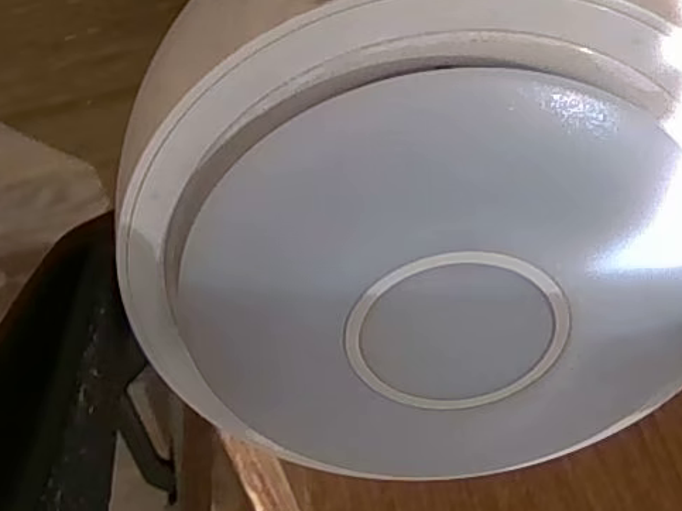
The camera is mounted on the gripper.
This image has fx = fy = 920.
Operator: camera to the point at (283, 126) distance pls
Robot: It's about 9.6 cm away.
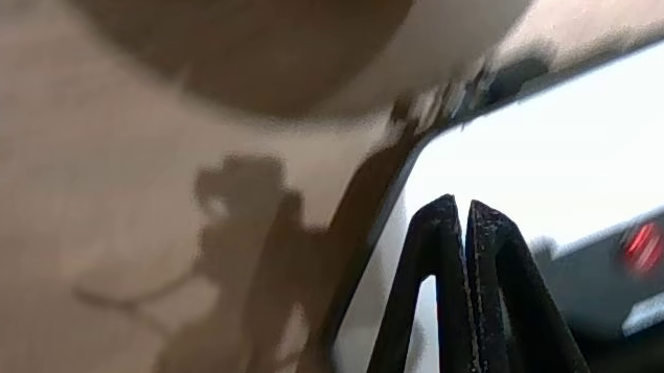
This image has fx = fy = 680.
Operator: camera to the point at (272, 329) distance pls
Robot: It's about 78.6 cm away.
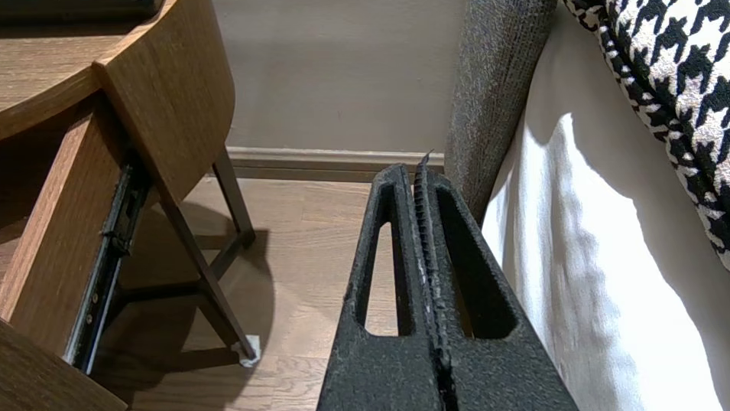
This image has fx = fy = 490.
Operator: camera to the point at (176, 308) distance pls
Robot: It's about 89.5 cm away.
